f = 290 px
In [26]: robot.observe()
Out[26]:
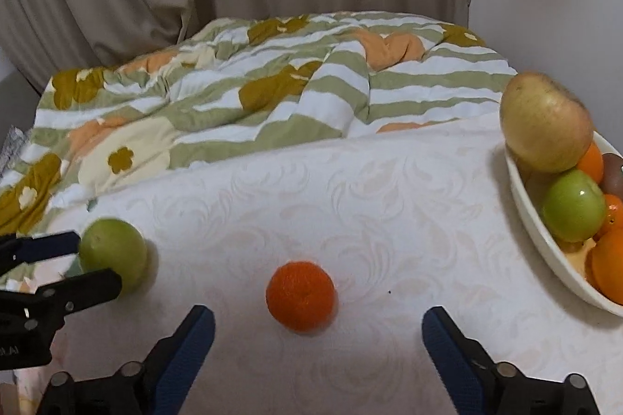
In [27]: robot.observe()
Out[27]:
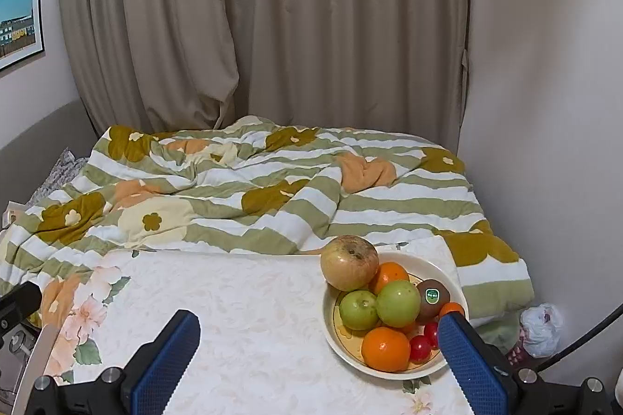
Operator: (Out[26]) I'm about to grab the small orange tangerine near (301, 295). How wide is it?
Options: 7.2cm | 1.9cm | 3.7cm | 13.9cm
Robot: 3.7cm
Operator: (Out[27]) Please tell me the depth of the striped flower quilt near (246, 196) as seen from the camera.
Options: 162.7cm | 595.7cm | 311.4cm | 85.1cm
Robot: 85.1cm
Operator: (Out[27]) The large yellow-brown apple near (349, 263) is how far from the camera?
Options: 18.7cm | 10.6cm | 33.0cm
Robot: 33.0cm
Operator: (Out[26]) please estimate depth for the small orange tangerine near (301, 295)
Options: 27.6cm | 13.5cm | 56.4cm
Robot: 13.5cm
